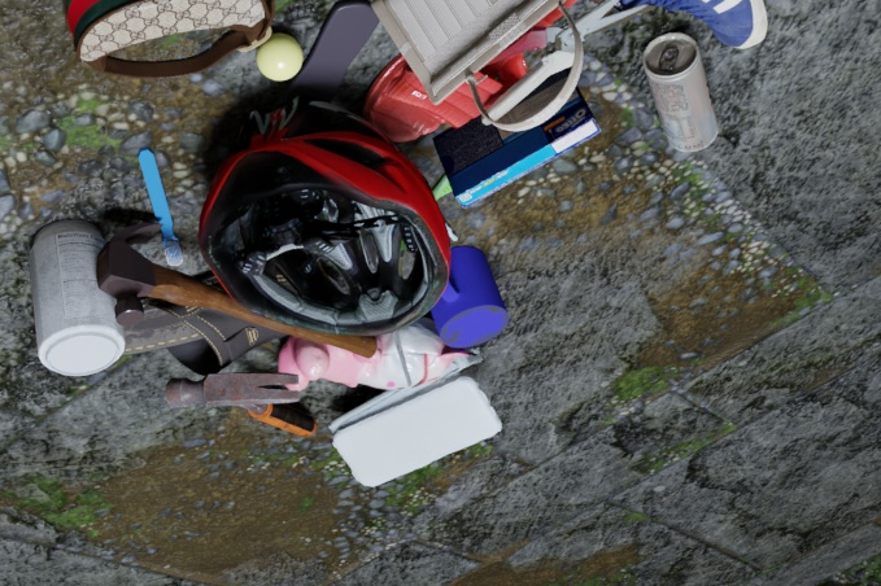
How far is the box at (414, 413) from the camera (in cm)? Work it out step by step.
Opposite edges: (340, 456), (486, 395)
True size parallel to the image plane ~ 19.6 cm
Apparent size = sqrt((486 - 340)**2 + (456 - 395)**2) = 158 px
Focal length ~ 1190 px
Depth = focal length * true size / apparent size = 1190 * 19.6 / 158 = 147.6 cm
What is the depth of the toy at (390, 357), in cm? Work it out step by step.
Opposite edges: (279, 372), (463, 351)
True size parallel to the image plane ~ 21.3 cm
Apparent size = sqrt((463 - 279)**2 + (372 - 351)**2) = 185 px
Depth = focal length * true size / apparent size = 1190 * 21.3 / 185 = 137.0 cm
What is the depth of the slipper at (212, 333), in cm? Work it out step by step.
Opposite edges: (141, 300), (275, 339)
True size parallel to the image plane ~ 14.9 cm
Apparent size = sqrt((275 - 141)**2 + (339 - 300)**2) = 140 px
Depth = focal length * true size / apparent size = 1190 * 14.9 / 140 = 126.7 cm
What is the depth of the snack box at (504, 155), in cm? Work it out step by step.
Opposite edges: (444, 175), (595, 118)
True size parallel to the image plane ~ 15.4 cm
Apparent size = sqrt((595 - 444)**2 + (175 - 118)**2) = 161 px
Depth = focal length * true size / apparent size = 1190 * 15.4 / 161 = 113.8 cm
